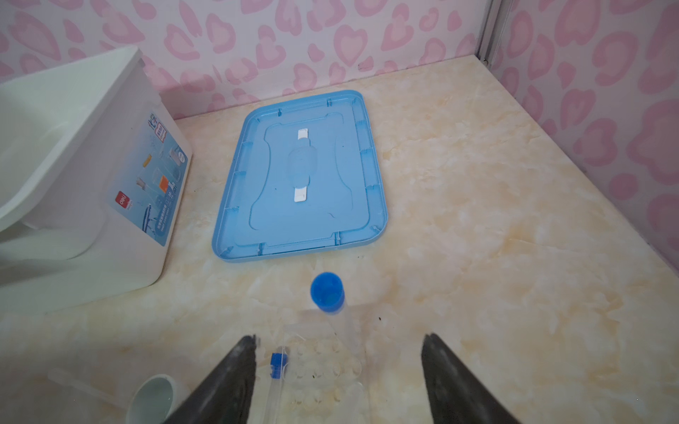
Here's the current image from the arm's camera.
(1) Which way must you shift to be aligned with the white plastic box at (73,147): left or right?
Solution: left
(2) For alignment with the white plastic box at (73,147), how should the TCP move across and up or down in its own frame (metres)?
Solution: left 0.250 m; up 0.038 m
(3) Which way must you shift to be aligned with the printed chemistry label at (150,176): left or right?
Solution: left
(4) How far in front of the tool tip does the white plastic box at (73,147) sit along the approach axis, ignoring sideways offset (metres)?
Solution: 0.171 m
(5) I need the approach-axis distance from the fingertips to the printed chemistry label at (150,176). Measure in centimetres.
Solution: 26.5 cm
